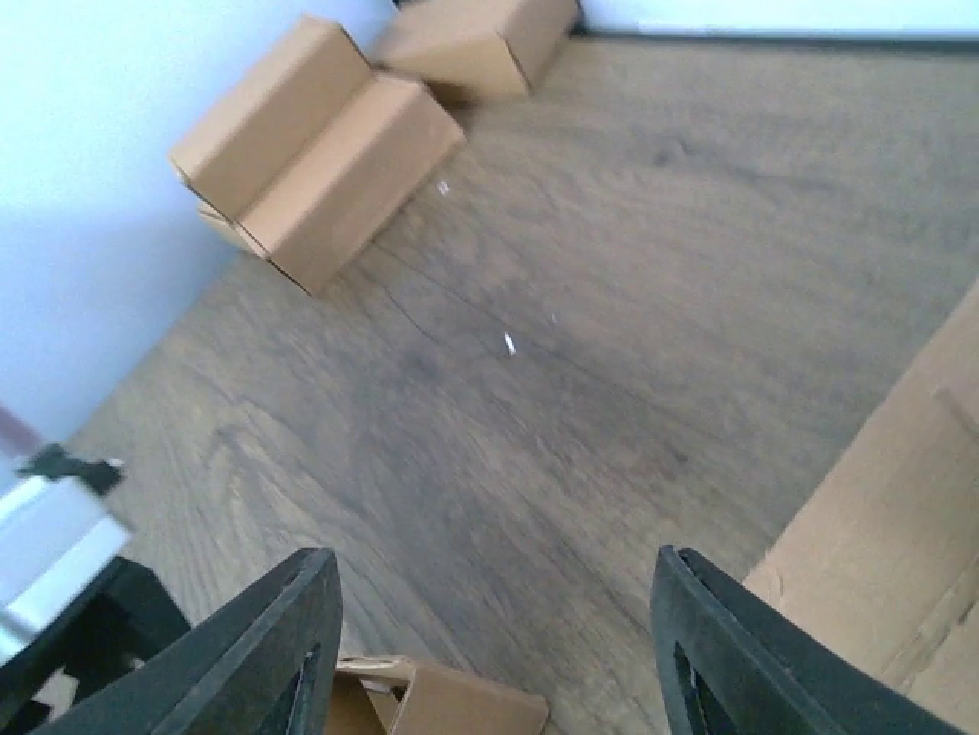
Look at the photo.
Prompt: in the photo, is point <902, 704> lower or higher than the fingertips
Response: Lower.

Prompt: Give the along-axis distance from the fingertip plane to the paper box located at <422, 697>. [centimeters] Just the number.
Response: 5.0

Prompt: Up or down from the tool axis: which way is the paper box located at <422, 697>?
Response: down

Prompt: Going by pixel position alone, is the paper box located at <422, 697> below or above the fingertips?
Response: Below.

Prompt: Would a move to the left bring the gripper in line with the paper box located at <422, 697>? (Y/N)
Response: Y.

